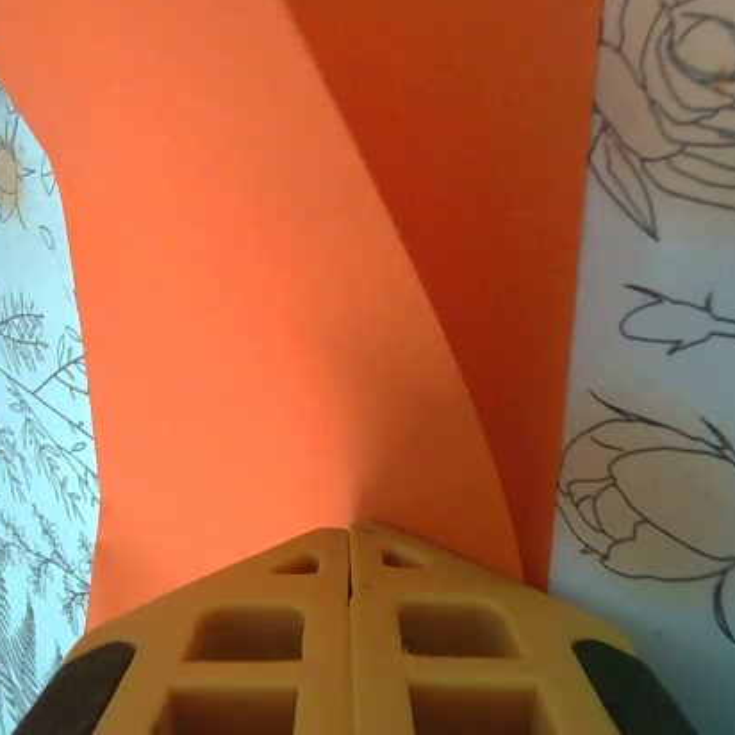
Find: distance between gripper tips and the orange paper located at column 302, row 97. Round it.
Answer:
6cm
